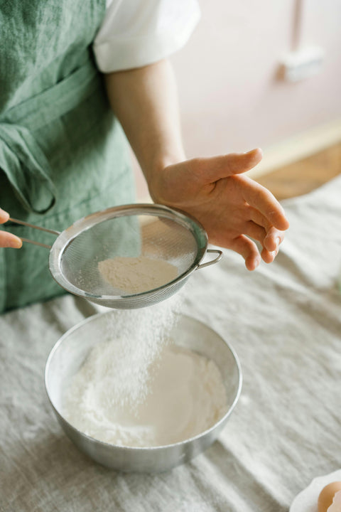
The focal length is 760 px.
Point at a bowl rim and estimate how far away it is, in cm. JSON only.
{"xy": [143, 448], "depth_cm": 79.6}
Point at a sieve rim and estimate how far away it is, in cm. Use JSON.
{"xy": [121, 212], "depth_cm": 96.6}
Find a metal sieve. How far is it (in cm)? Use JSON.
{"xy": [126, 247], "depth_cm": 96.5}
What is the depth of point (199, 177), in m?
0.897
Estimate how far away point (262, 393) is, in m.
0.949
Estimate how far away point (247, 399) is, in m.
0.943
